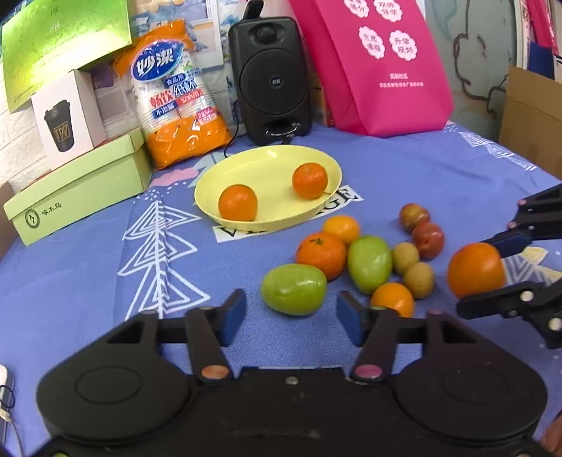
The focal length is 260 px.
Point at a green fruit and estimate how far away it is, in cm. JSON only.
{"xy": [293, 289], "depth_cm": 16.4}
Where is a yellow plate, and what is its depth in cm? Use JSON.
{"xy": [266, 168], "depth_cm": 36.8}
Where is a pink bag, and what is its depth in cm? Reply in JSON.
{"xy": [377, 62], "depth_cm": 39.1}
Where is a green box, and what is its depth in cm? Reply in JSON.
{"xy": [116, 172], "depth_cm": 31.8}
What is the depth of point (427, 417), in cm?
3.8
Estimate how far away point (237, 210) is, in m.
0.256
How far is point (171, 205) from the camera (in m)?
0.321
